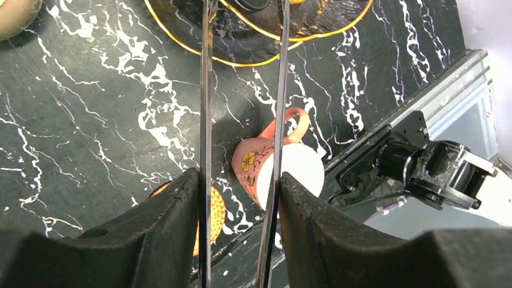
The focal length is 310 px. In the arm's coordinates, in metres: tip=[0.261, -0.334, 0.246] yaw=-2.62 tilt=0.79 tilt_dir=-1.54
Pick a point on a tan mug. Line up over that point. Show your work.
Tan mug: at (253, 154)
Where the gripper would land: (153, 118)
Error right in the picture: about 0.090 m
Error up in the picture: about -0.034 m
Picture right, in the arm's axes = (cos(yaw), sin(yaw)) = (cos(-2.62), sin(-2.62)) = (-0.867, -0.498)
Picture up, in the arm's axes = (-sin(yaw), cos(yaw)) = (0.498, -0.867)
Move = error right * picture right + error up * picture up = 0.090 * (-0.867, -0.498) + (-0.034) * (0.498, -0.867) = (-0.095, -0.015) m
Goal = tip + move = (0.261, -0.334) + (-0.095, -0.015) = (0.166, -0.349) m
Length of the move = sqrt((-0.095)^2 + (-0.015)^2) = 0.096 m
Lined up before moving (within 0.02 m)? 0.096 >= 0.02, so no
